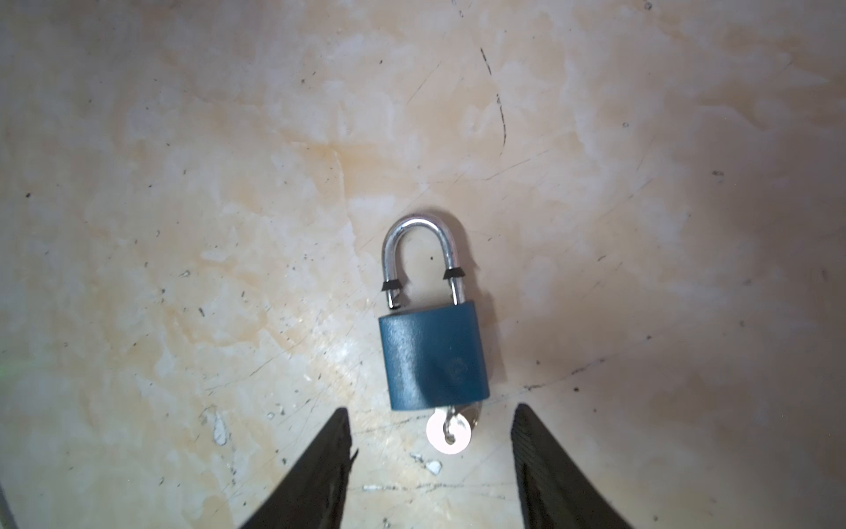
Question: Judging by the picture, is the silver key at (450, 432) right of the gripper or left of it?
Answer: Right

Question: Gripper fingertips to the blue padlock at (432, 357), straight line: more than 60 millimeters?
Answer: No

